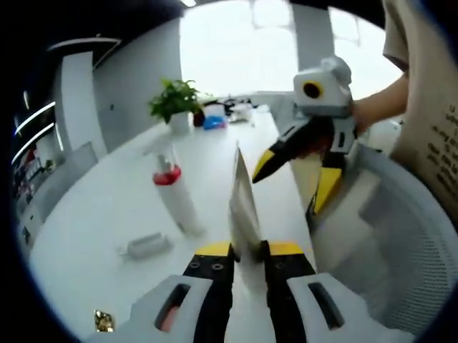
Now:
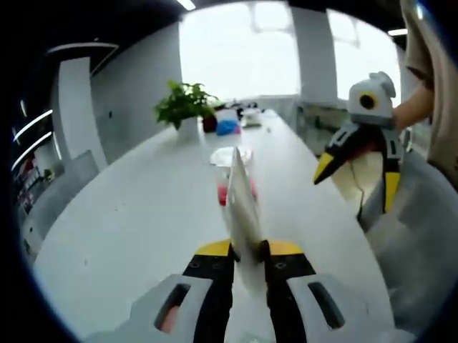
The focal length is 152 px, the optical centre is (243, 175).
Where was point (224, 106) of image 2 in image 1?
[216, 102]
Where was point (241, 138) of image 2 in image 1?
[227, 133]
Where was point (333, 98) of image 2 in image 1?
hidden
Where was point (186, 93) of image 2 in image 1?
[177, 89]
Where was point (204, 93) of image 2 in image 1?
[194, 90]
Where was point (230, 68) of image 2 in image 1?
[228, 64]
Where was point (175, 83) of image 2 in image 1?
[169, 80]
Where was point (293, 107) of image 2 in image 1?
[289, 103]
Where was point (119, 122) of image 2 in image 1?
[120, 115]
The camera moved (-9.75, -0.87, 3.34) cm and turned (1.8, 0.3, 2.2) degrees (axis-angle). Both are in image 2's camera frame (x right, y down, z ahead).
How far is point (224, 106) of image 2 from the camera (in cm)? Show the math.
Match in image 1: (216, 102)
Lens distortion: too large to triangulate
Estimated depth ≈ 106.4 cm
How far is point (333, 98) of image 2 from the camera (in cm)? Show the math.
Match in image 1: hidden, so can't triangulate
Estimated depth ≈ 183.2 cm
